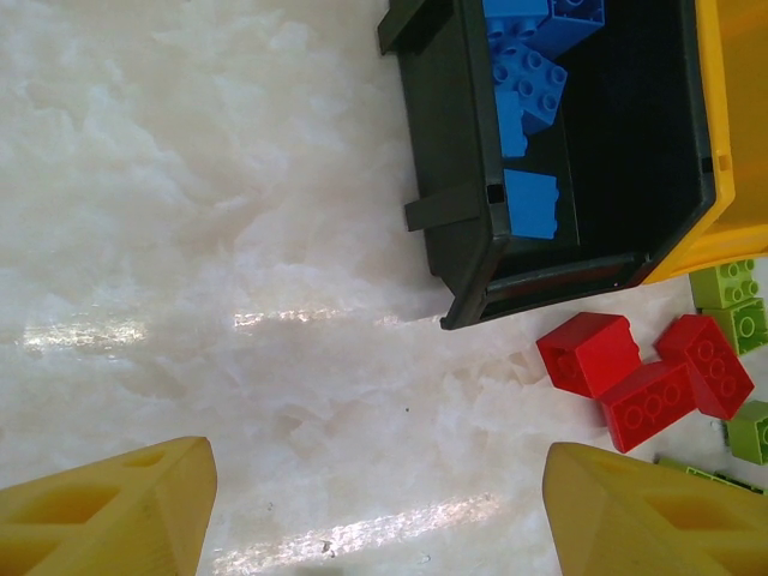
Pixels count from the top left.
Q1. Seen from the wrist camera, if a straight sideways move brings the gripper against the blue lego at (532, 192), which side of the blue lego at (532, 192), left or right, gets touched?
A1. left

Q2. If the image is revealed gradually from the bottom up, which of the red lego at (694, 341) or the blue lego at (532, 192) appears first?
A2. the red lego

Q3. If the red lego at (694, 341) were moved to the other side of the blue lego at (532, 192), which way would it travel in the picture, left or right?
A3. left

Q4. To slide the red lego at (694, 341) away from the centre of the photo, which side of it should you push on, right or left?
A4. left

